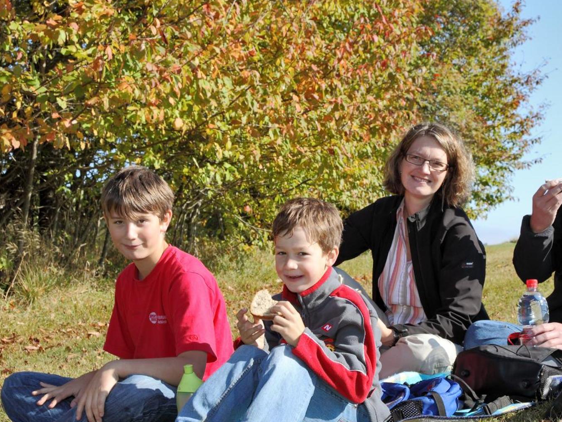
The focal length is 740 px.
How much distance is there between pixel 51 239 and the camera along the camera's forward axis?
10977mm

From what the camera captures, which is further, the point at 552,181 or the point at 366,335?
the point at 552,181

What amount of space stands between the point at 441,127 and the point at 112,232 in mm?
2245

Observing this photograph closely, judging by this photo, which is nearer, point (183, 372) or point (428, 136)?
point (183, 372)

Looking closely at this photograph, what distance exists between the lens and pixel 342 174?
1003 cm

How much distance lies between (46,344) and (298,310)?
206 inches

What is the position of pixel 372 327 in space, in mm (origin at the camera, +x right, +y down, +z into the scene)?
(507, 645, 4074)

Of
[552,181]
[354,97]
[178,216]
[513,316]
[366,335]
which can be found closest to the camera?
[366,335]

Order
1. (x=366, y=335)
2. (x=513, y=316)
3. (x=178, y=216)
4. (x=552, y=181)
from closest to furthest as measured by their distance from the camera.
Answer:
(x=366, y=335) < (x=552, y=181) < (x=513, y=316) < (x=178, y=216)

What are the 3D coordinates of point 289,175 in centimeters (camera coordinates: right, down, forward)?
(13, -52, 1086)

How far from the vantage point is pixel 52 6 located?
28.8 ft

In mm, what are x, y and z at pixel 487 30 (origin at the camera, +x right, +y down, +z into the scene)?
(6398, -5569, 22739)

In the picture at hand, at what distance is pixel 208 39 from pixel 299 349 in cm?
526

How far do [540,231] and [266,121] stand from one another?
14.7 ft

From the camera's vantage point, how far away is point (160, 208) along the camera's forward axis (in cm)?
386

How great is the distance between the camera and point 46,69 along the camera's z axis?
9.60m

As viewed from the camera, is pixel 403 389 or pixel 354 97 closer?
pixel 403 389

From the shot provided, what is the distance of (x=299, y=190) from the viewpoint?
38.9 ft

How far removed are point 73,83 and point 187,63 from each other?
1.03 metres

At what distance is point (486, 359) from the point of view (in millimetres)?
4001

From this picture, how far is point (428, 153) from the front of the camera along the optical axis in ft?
15.2

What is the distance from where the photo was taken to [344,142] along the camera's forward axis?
956cm

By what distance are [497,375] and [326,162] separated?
5739mm
